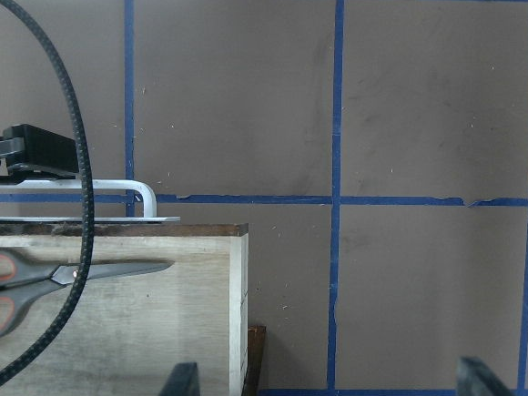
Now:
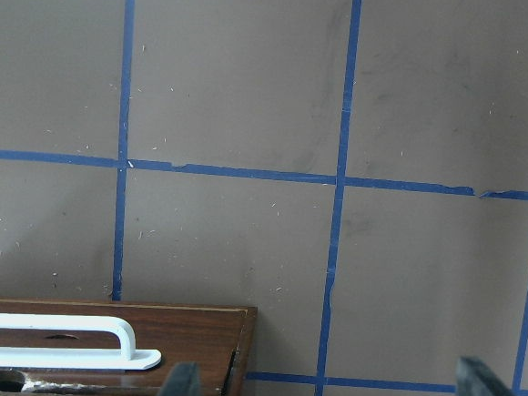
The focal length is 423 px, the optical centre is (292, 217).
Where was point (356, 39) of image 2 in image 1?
[340, 68]
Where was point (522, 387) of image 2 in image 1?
[526, 386]
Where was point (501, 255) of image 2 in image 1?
[494, 260]
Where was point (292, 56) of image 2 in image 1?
[282, 88]
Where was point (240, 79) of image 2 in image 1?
[235, 112]
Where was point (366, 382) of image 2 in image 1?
[375, 392]
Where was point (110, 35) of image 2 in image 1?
[112, 81]
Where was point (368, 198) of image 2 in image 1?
[363, 214]
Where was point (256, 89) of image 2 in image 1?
[250, 121]
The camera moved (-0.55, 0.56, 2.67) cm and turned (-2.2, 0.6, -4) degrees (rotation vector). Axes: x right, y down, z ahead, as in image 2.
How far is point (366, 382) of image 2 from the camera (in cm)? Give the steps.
Same point in image 1: (375, 392)
Lens distortion: small
With the camera's turn undone = (375, 392) rotated by (2.2, -0.6, 4) degrees = (358, 378)
Disparity in x = 358 - 366 = -8 px, too small to triangulate
Depth by eye: about 50.8 cm
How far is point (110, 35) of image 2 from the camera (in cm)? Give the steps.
Same point in image 1: (112, 81)
Lens distortion: small
With the camera's turn undone = (112, 81) rotated by (2.2, -0.6, 4) degrees = (115, 50)
Disparity in y = 50 - 35 = 15 px
Pixels from centre = 50 - 217 = -167 px
Depth = (focal length * move down - pixels from centre * move ahead) / disparity = (423 * 0.56 - (-167) * 2.67) / 15 = (236.88 - (-445.89)) / 15 = 682.77 / 15 = 45.5 cm
